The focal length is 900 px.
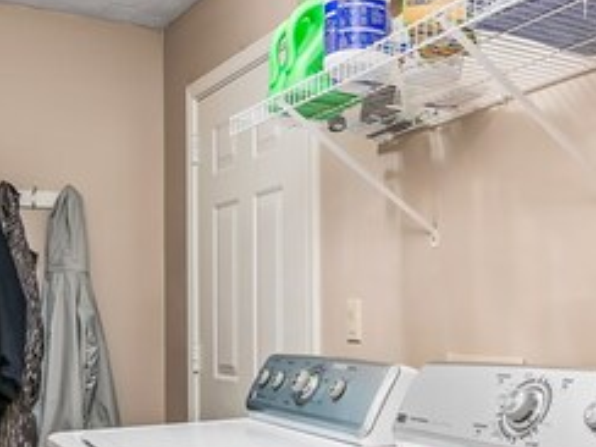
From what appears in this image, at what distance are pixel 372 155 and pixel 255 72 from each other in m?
0.78

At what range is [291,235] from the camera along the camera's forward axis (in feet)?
8.85

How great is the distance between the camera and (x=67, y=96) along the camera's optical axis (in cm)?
368

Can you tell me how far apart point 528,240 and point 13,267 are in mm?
2194

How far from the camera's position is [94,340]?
11.5 ft

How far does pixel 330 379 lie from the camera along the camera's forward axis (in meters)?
1.86

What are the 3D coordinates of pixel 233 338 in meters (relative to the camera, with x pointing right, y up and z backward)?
(-0.21, -0.39, -3.07)

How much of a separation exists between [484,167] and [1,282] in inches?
80.0

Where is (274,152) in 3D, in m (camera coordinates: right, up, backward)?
(-0.06, 0.21, -2.84)

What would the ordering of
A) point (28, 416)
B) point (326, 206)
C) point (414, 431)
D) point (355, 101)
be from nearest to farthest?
point (414, 431) → point (355, 101) → point (326, 206) → point (28, 416)

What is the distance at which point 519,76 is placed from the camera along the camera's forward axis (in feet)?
5.70

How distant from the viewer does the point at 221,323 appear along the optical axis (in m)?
3.17

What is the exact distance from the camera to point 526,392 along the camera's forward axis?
1.35 m

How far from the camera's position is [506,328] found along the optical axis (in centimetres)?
182

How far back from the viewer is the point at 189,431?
6.39 ft

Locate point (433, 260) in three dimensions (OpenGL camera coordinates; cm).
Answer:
(32, -9, -208)

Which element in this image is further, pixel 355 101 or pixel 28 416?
pixel 28 416

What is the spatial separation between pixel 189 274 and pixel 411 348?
1.45 metres

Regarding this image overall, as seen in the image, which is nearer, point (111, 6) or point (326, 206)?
point (326, 206)

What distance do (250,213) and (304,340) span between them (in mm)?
570

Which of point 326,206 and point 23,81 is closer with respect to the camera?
point 326,206

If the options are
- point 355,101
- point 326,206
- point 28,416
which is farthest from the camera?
point 28,416

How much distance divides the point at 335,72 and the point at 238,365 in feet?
4.90
